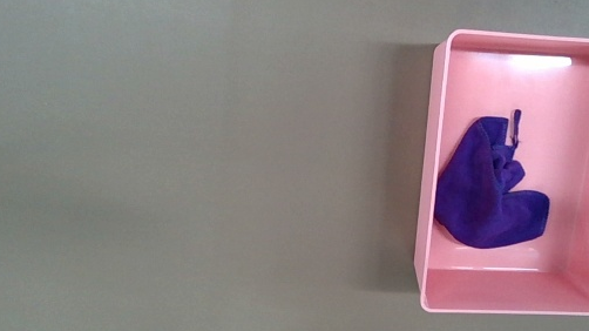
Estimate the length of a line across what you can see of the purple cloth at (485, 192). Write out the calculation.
True span ≈ 16.1 cm
Endpoints: (465, 130), (503, 245)
Apparent span = √((503 - 465)² + (245 - 130)²) = 121 px
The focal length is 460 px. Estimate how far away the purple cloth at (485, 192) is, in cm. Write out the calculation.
Distance = focal length · true span / apparent span = 460 · 16.1 / 121 = 61.2 cm
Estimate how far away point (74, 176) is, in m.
0.580
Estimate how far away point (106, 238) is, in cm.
60.3
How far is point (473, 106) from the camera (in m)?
0.581
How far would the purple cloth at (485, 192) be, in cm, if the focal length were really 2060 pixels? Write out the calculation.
Distance = focal length · true span / apparent span = 2060 · 16.1 / 121 = 274.1 cm
